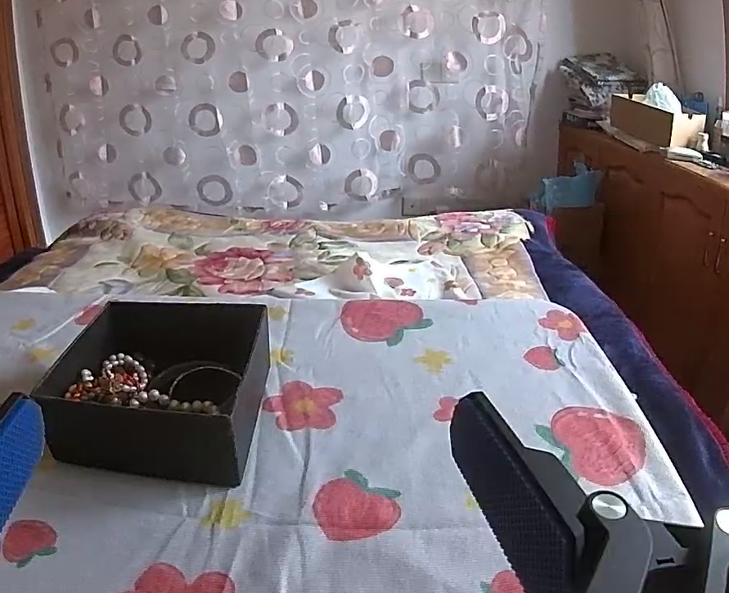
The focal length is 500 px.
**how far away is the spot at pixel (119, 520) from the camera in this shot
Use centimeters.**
Roughly 24cm from the viewpoint.

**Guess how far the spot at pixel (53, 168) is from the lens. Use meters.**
It's roughly 2.00m from the lens.

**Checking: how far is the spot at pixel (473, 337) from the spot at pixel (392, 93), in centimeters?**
They're about 182cm apart.

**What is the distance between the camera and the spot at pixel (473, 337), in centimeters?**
43cm.

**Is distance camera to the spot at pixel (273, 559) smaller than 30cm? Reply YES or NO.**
YES

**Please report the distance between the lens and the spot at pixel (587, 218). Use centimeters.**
The spot at pixel (587, 218) sits about 179cm away.

